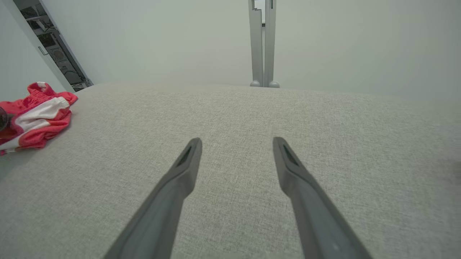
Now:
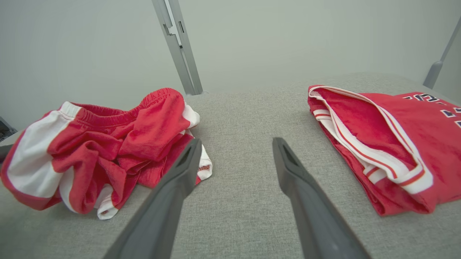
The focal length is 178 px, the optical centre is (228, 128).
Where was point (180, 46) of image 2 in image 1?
[263, 24]
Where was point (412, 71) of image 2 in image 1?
out of view
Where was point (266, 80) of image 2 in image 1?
[356, 84]
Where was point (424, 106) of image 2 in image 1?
out of view
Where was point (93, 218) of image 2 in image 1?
hidden
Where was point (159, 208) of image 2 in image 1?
on the gripper
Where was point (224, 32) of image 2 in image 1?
[322, 14]
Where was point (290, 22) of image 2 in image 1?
[418, 16]
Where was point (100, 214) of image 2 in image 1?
hidden
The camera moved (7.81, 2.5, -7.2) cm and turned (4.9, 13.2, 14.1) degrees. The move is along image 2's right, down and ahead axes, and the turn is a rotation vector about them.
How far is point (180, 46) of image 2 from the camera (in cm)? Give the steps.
Match in image 1: (263, 24)
Lens distortion: small
With the camera's turn undone = (263, 24) rotated by (-4.9, -13.2, -14.1) degrees = (198, 43)
Shift in x = 198 − 180 = 18 px
Pixels from centre = 198 − 228 = -30 px
Depth = (focal length × move right − pixels from centre × move ahead) / shift = (178 × 7.81 − (-30) × (-7.2)) / 18 = (1390.18 − 216) / 18 = 1174.18 / 18 = 65.2 cm
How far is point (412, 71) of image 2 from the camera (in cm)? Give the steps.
Match in image 1: out of view, so can't triangulate
Estimated depth ≈ 68.4 cm
